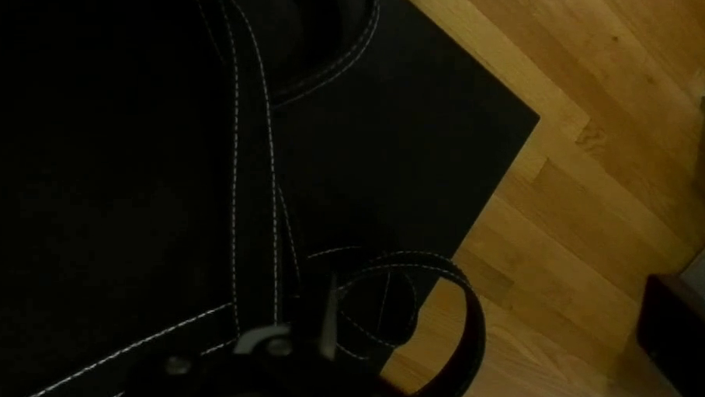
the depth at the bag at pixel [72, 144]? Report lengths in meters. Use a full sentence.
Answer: The estimated depth of the bag at pixel [72, 144] from the camera is 0.34m.
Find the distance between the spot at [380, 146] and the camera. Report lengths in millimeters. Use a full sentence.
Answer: The camera sees the spot at [380, 146] at a depth of 440mm.
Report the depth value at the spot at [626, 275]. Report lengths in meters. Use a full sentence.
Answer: The distance from the camera to the spot at [626, 275] is 1.17m.
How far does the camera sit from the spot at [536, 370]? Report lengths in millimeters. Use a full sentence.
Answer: The distance from the camera to the spot at [536, 370] is 1118mm.
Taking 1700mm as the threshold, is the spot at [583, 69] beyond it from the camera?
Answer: No
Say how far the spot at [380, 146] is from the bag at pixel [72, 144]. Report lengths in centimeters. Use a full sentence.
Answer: The spot at [380, 146] and the bag at pixel [72, 144] sit about 21cm from each other.
